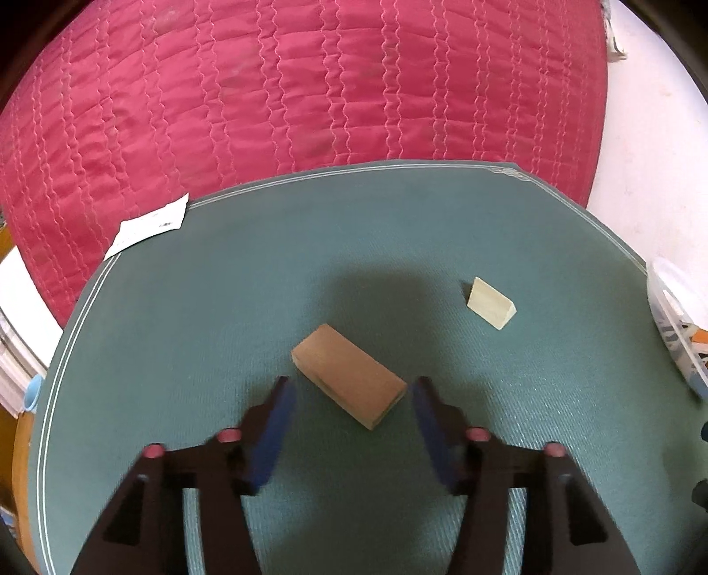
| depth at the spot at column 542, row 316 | 17.2 centimetres |
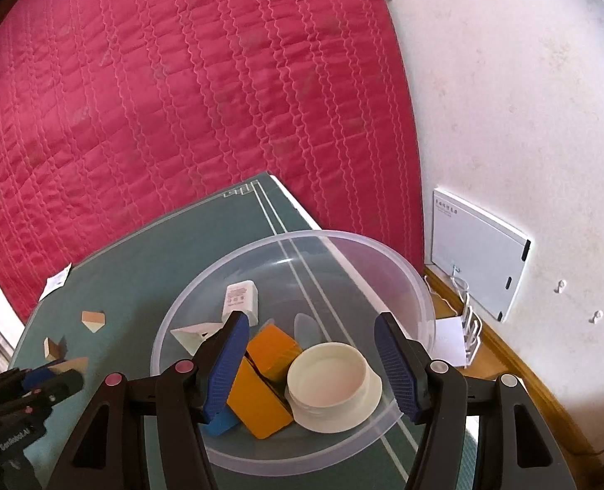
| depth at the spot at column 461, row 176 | 64.3 centimetres |
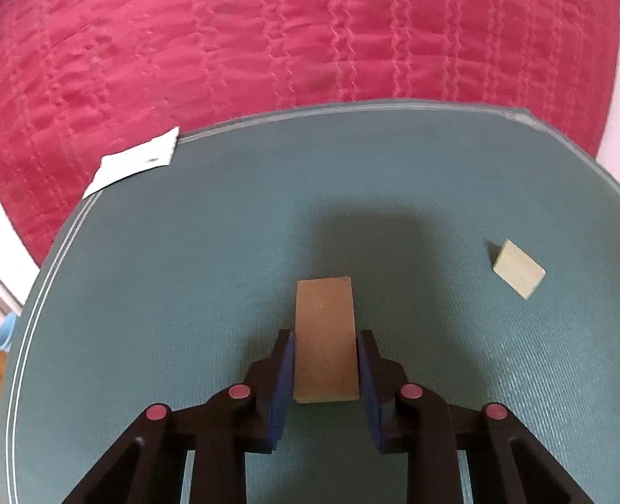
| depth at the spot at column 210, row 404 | 7.2 centimetres |
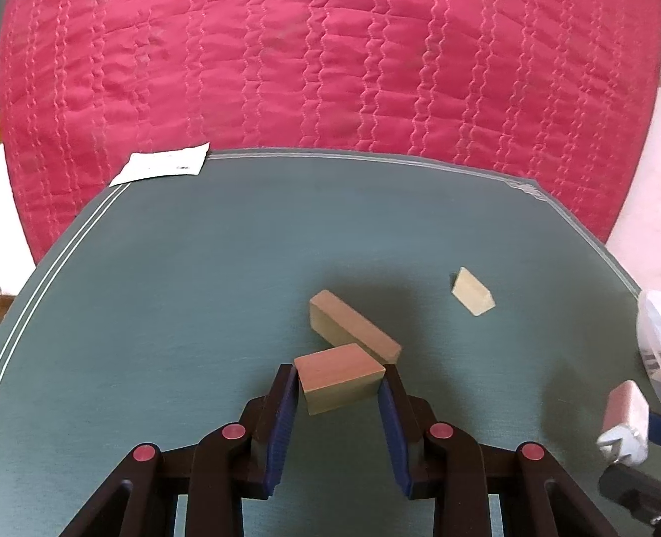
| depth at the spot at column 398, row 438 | 7.7 centimetres |
